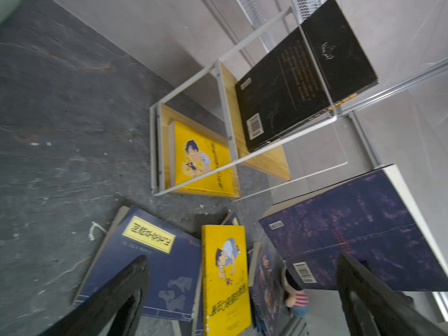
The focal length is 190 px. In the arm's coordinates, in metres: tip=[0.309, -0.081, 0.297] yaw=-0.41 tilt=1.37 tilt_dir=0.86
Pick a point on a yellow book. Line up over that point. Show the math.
Yellow book: pixel (225, 291)
Spot straight below the gripper: (35, 315)
Error right in the picture ≈ 0.299 m
Error up in the picture ≈ 0.058 m
Picture right, in the arm's axes = (cos(yaw), sin(yaw)) = (cos(-0.41), sin(-0.41)) = (0.917, -0.399)
Picture up, in the arm's axes = (-sin(yaw), cos(yaw)) = (0.399, 0.917)
Move = error right × picture right + error up × picture up = 0.299 × (0.917, -0.399) + 0.058 × (0.399, 0.917) = (0.297, -0.066) m
Goal = tip + move = (0.309, -0.081) + (0.297, -0.066) = (0.606, -0.147) m
Distance to move = √(0.297² + (-0.066)²) = 0.304 m
Already lined up (within 0.02 m)? 0.304 ≥ 0.02, so no
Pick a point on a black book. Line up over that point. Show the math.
Black book: pixel (280, 91)
Spot straight below the gripper: (35, 315)
Error right in the picture ≈ 0.084 m
Error up in the picture ≈ 0.266 m
Picture right, in the arm's axes = (cos(yaw), sin(yaw)) = (cos(-0.41), sin(-0.41)) = (0.917, -0.399)
Picture up, in the arm's axes = (-sin(yaw), cos(yaw)) = (0.399, 0.917)
Move = error right × picture right + error up × picture up = 0.084 × (0.917, -0.399) + 0.266 × (0.399, 0.917) = (0.183, 0.210) m
Goal = tip + move = (0.309, -0.081) + (0.183, 0.210) = (0.492, 0.129) m
Distance to move = √(0.183² + 0.210²) = 0.279 m
Already lined up (within 0.02 m)? 0.279 ≥ 0.02, so no
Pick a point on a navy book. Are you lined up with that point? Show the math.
Navy book: pixel (362, 217)
Spot straight below the gripper: (35, 315)
Error right in the picture ≈ 0.201 m
Error up in the picture ≈ 0.090 m
Picture right, in the arm's axes = (cos(yaw), sin(yaw)) = (cos(-0.41), sin(-0.41)) = (0.917, -0.399)
Picture up, in the arm's axes = (-sin(yaw), cos(yaw)) = (0.399, 0.917)
Move = error right × picture right + error up × picture up = 0.201 × (0.917, -0.399) + 0.090 × (0.399, 0.917) = (0.220, 0.002) m
Goal = tip + move = (0.309, -0.081) + (0.220, 0.002) = (0.529, -0.079) m
Distance to move = √(0.220² + 0.002²) = 0.220 m
Lined up (within 0.02 m)? 0.220 ≥ 0.02, so no
